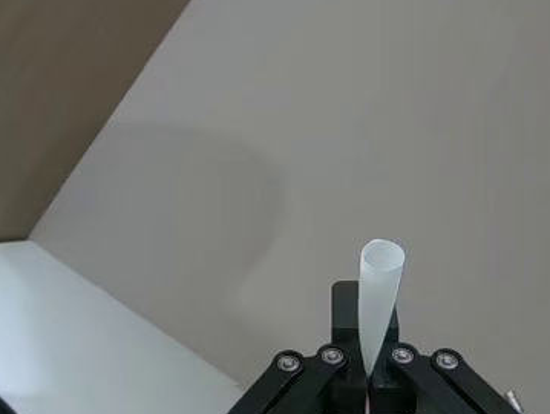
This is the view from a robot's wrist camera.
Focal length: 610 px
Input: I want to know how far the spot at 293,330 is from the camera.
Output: 0.799 m.
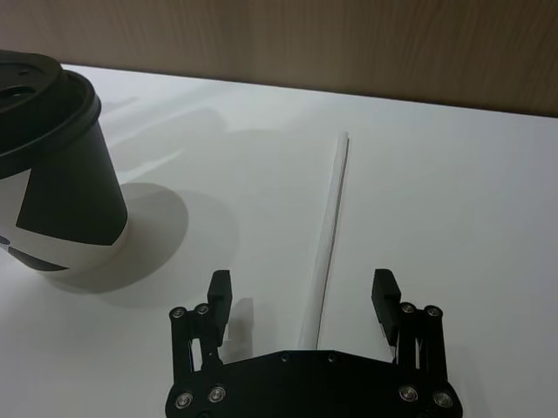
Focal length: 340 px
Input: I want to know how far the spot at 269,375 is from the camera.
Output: 0.109 m.
